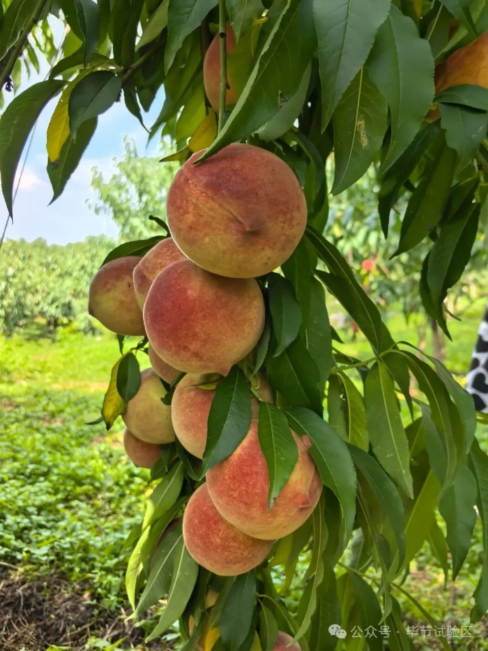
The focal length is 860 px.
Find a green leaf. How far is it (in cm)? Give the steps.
Position in the image: (402, 78)
Endpoints: (394, 5), (394, 161)
Span in pixels = 161 - 5 = 156 px
Actual span ≈ 8.2 cm
Distance = focal length × actual span / span in pixels = 860 × 8.2 / 156 = 45.2 cm
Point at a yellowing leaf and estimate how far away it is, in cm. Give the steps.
Position in the image: (61, 120)
Endpoints: (50, 161), (81, 70)
Span in pixels = √((81 - 50)² + (161 - 70)²) = 96 px
Actual span ≈ 7.1 cm
Distance = focal length × actual span / span in pixels = 860 × 7.1 / 96 = 63.6 cm
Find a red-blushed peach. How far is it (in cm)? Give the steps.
Position in the image: (237, 211)
Endpoints: (168, 200), (306, 223)
Span in pixels = √((306 - 168)² + (223 - 200)²) = 140 px
Actual span ≈ 7.8 cm
Distance = focal length × actual span / span in pixels = 860 × 7.8 / 140 = 47.9 cm
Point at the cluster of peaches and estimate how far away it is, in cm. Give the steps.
Position in the image: (213, 339)
Endpoints: (200, 153), (219, 573)
Span in pixels = √((219 - 200)² + (573 - 153)²) = 420 px
Actual span ≈ 25.6 cm
Distance = focal length × actual span / span in pixels = 860 × 25.6 / 420 = 52.4 cm
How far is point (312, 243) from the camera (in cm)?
60.4
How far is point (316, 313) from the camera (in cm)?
59.8
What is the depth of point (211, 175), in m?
0.479
